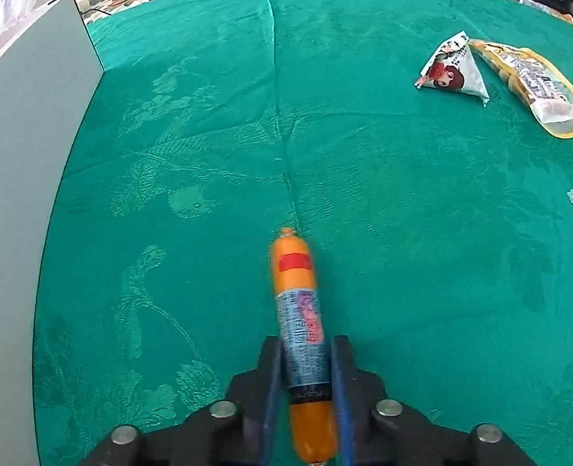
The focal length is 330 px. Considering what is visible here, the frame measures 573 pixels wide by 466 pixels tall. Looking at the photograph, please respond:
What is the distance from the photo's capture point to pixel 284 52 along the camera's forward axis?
0.24m

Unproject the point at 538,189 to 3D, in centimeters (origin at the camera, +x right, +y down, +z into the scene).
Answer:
(15.5, -3.2, 15.8)

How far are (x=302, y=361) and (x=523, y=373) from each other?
0.10 meters

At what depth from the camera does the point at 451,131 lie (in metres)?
0.18

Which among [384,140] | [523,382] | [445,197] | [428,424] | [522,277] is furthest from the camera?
[384,140]

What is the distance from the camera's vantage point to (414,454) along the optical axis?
0.186 feet

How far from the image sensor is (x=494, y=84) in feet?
0.70

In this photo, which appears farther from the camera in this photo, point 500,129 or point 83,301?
point 500,129

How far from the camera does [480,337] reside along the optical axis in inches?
4.66

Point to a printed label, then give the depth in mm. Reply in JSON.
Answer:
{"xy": [301, 322], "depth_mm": 117}

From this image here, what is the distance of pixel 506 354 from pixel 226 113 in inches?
8.12

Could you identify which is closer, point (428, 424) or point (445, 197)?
point (428, 424)

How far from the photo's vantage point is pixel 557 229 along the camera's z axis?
0.14 metres

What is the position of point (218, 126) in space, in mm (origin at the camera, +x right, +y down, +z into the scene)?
(-42, -66, 193)

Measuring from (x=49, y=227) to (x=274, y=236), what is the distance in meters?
0.14

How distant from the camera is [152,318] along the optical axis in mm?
134

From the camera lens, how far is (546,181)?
0.526ft

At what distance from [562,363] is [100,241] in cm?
24.6
